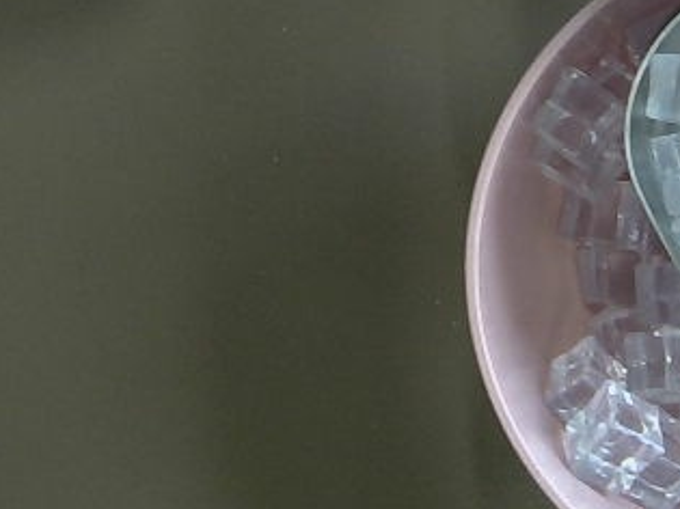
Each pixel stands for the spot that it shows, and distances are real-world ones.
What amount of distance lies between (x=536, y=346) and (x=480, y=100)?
0.100 m

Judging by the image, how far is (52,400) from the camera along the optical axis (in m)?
0.405

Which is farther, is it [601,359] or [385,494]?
[385,494]

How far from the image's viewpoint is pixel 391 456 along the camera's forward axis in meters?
0.388

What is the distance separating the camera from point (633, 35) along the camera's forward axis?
288 millimetres

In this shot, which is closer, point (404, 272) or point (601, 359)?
point (601, 359)

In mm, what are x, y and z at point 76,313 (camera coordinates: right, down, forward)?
(-103, 23, 402)

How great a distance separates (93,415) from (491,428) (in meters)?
0.154

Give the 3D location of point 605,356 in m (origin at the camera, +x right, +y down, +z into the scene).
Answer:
(0.088, 0.034, 0.331)

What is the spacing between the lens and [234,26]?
0.388 meters

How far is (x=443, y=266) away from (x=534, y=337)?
0.060 meters

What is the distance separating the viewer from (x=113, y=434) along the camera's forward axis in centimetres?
40.2

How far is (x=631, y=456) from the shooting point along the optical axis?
1.018 ft

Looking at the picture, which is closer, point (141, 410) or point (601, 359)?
point (601, 359)

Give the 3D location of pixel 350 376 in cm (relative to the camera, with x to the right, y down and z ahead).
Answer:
(0.4, 4.6, 38.8)

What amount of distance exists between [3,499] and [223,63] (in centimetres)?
19.1

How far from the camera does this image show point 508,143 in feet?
0.943

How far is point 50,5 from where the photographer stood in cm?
39.8

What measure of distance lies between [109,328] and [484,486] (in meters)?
0.157

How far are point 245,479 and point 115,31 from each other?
182 mm

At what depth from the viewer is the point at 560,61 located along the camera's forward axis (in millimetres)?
285
